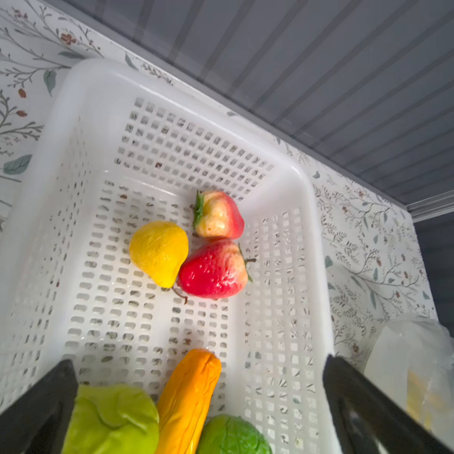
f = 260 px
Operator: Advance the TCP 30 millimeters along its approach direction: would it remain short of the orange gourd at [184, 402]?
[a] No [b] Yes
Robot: [b] Yes
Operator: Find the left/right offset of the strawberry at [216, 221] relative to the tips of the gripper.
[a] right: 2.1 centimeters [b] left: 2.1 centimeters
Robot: [a] right: 2.1 centimeters
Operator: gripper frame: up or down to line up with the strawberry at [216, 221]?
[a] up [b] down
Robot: [b] down
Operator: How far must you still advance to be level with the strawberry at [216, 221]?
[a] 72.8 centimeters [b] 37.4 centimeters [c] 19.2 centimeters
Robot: [c] 19.2 centimeters
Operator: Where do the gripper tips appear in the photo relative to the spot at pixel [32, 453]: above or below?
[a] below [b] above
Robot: [b] above
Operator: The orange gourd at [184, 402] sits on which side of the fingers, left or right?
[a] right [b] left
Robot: [b] left
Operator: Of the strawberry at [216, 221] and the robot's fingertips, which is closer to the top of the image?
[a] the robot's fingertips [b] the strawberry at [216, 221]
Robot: [b] the strawberry at [216, 221]
